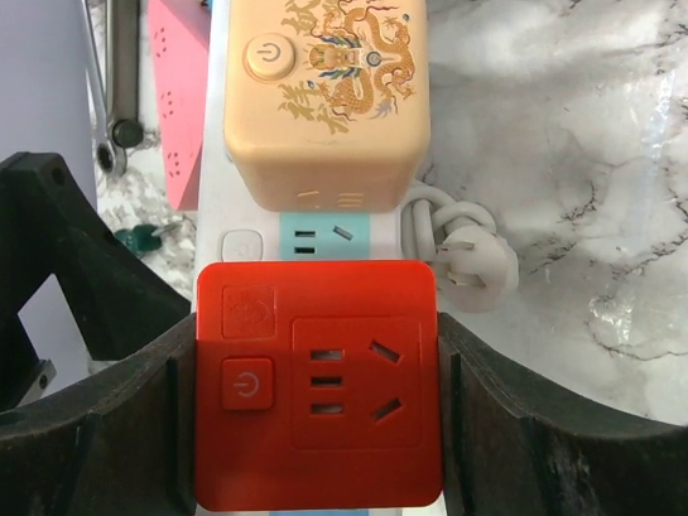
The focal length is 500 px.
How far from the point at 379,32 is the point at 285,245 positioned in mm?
75

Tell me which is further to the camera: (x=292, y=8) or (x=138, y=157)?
(x=138, y=157)

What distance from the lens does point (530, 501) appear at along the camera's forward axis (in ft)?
0.223

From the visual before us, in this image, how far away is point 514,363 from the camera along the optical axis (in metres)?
0.100

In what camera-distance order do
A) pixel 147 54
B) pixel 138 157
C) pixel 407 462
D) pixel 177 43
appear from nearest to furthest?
1. pixel 407 462
2. pixel 177 43
3. pixel 147 54
4. pixel 138 157

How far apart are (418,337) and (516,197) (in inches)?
5.08

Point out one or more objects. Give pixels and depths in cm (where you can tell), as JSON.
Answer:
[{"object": "beige cube", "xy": [326, 83], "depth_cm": 12.8}, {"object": "coiled white cord", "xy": [456, 254]}, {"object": "red cube plug", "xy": [316, 447], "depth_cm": 12.0}]

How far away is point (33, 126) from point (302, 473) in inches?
21.69

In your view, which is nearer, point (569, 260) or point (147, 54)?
point (569, 260)

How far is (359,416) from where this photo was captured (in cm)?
11.9

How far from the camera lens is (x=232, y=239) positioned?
0.179 meters

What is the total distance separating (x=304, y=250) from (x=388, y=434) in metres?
0.072

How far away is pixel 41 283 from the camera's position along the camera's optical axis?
201 millimetres

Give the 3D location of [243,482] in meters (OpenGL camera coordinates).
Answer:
(-0.025, -0.055, -0.120)

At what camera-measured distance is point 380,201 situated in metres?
0.156

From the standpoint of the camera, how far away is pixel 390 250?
0.162 m

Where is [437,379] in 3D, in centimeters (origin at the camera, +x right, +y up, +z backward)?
(2.3, -2.9, -12.0)

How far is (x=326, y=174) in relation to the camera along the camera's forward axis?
138 mm
